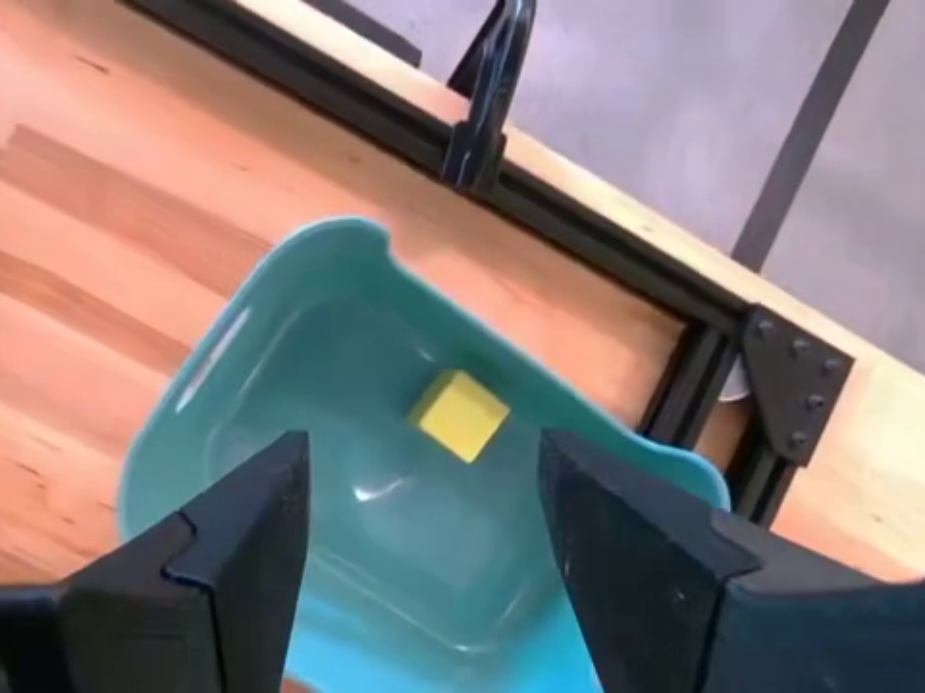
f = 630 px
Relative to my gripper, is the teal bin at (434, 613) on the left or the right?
right
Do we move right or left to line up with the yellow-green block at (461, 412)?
right
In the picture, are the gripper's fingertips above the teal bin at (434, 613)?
yes
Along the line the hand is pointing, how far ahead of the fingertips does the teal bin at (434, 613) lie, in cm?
14.3
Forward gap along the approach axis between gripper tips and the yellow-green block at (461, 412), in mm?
147
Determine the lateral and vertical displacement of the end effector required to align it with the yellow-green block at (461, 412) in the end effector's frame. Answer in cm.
2.7 to the right / 6.6 down
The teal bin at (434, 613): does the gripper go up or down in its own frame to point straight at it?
down
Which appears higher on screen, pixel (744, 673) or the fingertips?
the fingertips
